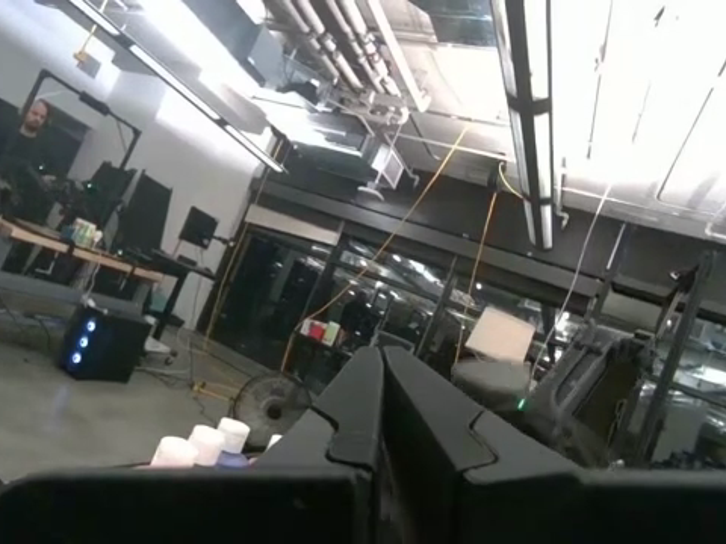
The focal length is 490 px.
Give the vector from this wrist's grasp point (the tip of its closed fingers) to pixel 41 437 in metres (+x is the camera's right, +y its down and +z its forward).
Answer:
(-1.578, 0.790, 2.201)

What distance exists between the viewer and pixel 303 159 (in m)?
5.507

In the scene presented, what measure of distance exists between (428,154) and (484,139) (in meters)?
0.708

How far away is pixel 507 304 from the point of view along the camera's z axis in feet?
15.336

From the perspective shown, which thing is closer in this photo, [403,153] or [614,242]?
[614,242]

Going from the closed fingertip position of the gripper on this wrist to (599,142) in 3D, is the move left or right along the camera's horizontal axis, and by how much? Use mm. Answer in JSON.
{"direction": "right", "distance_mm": 1710}

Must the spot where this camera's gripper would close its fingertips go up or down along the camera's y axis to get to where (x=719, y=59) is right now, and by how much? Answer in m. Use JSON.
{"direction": "up", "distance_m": 1.127}

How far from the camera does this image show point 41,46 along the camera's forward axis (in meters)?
3.887

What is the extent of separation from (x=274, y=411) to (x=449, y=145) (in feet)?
9.510

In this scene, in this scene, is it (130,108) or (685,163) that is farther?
(130,108)

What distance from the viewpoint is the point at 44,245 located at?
2.979 meters

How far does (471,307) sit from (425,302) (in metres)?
0.437

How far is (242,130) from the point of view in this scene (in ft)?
15.617

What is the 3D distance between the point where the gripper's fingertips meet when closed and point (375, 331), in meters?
4.723

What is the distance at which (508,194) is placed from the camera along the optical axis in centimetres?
494.4

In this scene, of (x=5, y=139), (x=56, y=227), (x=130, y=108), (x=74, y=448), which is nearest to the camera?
(x=74, y=448)

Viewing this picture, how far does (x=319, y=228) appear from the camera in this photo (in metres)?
5.291

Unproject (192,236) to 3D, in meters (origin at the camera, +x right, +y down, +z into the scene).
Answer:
(-1.447, -0.302, 4.115)

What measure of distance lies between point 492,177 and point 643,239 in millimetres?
1454

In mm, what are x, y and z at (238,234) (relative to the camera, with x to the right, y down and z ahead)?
(-1391, -413, 5421)

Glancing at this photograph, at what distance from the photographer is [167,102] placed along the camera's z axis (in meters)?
4.688

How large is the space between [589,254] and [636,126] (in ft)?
5.112

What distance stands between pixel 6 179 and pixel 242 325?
101.12 inches

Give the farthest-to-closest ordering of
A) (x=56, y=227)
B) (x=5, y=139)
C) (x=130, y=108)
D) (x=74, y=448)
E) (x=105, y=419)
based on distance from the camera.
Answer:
1. (x=130, y=108)
2. (x=5, y=139)
3. (x=56, y=227)
4. (x=105, y=419)
5. (x=74, y=448)

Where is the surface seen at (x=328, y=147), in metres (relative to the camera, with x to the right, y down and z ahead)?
(-0.340, -1.240, 4.875)

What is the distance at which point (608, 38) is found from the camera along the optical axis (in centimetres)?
269.9

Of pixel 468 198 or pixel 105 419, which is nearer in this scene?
pixel 105 419
